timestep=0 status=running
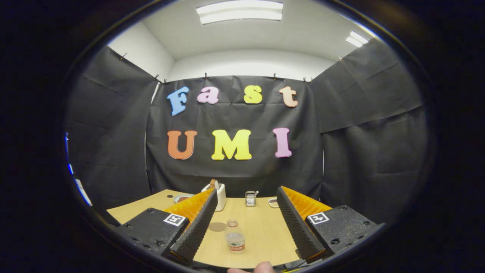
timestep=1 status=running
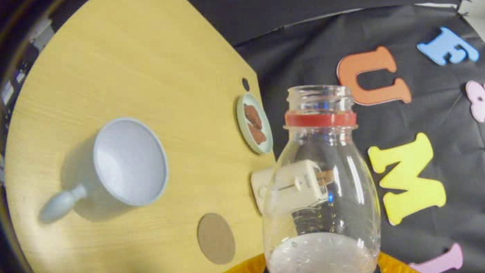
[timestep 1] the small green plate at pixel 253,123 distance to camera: 0.66 m.
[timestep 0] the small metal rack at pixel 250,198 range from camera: 0.72 m.
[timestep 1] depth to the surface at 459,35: 0.74 m.
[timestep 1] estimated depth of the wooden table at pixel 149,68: 0.40 m.
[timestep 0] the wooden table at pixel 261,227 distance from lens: 0.46 m.
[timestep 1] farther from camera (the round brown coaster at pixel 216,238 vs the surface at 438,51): The surface at 438,51.
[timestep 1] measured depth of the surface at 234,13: 0.93 m.
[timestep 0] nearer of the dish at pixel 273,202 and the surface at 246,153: The dish at pixel 273,202.
